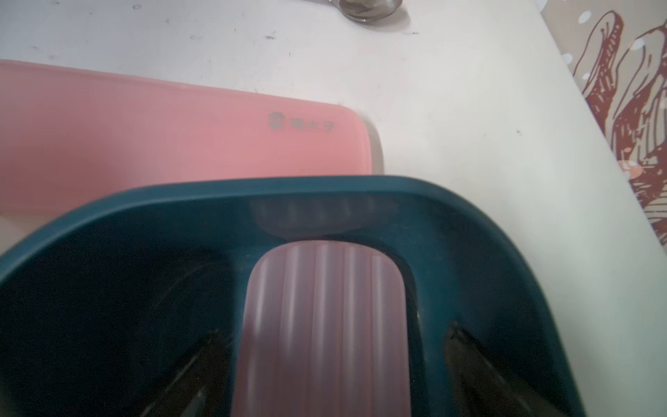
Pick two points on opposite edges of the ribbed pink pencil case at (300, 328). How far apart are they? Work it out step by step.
Physical size ≈ 7.2 cm
Opposite edges: (242, 328), (406, 328)
Size in pixels = 406 - 242 = 164 px
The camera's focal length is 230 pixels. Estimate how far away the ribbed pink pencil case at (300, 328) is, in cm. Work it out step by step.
Distance = focal length * physical size / size in pixels = 230 * 7.2 / 164 = 10.1 cm
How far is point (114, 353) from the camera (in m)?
0.09
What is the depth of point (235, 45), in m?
0.17
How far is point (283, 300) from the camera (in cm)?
10.0
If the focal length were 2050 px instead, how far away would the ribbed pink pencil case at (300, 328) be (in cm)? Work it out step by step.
Distance = focal length * physical size / size in pixels = 2050 * 7.2 / 164 = 90.0 cm
